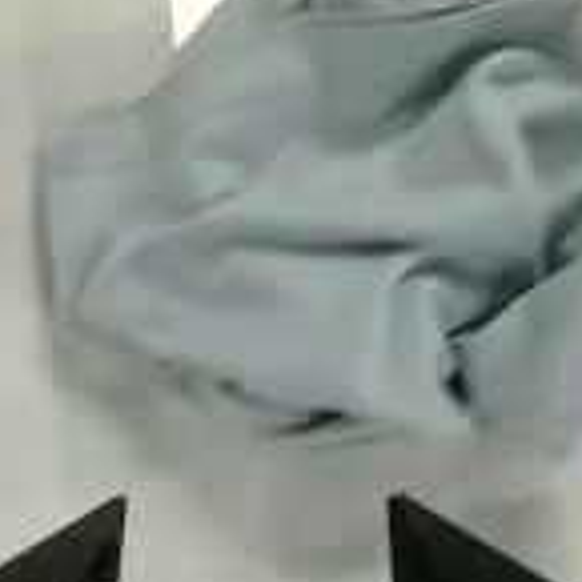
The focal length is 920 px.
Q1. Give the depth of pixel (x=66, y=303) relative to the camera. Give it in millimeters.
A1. Roughly 389 mm.

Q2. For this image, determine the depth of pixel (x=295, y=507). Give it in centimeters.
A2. Roughly 37.6 cm.

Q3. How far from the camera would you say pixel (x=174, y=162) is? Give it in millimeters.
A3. 409 mm, roughly.

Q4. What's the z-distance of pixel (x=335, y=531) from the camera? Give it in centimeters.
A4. The depth is 37.5 cm.

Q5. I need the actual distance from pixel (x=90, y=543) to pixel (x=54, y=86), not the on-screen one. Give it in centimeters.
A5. Around 30.4 cm, point to point.

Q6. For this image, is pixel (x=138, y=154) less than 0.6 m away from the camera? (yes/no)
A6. yes

